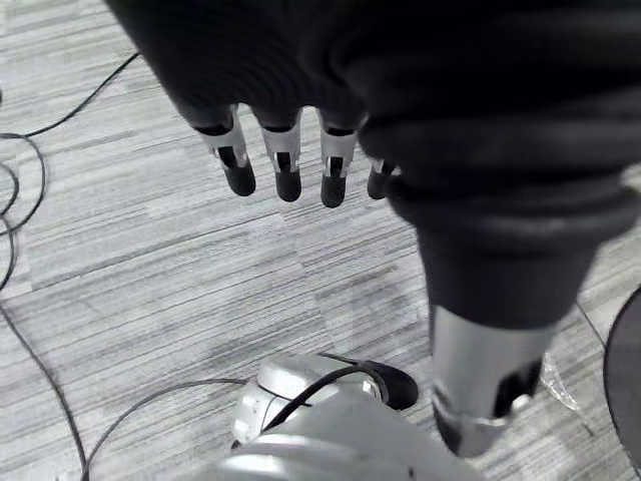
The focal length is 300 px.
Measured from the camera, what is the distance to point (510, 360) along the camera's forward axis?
0.08 m

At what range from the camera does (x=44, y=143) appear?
63.4cm

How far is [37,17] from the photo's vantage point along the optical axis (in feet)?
2.50

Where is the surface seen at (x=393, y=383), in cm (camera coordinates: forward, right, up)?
(50.2, 10.7, -21.9)

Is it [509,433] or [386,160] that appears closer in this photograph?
[386,160]

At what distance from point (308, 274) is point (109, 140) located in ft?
1.70

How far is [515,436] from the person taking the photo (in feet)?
1.63

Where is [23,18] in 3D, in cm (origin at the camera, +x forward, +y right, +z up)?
(75.8, -79.2, 60.4)

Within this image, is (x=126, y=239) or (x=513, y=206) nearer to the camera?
(x=513, y=206)

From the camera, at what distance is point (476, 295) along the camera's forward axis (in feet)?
0.23

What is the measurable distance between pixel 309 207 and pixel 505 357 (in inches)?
22.07

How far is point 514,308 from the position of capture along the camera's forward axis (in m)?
0.07

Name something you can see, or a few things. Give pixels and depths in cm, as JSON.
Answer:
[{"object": "grey striped floor", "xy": [150, 271], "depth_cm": 55.7}]

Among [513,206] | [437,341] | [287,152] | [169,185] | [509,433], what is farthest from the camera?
[169,185]

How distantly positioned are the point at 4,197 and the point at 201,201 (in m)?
0.38

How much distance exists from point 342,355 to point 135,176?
543 mm

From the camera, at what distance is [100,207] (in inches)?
23.38

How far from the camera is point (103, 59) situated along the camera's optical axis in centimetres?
72.3
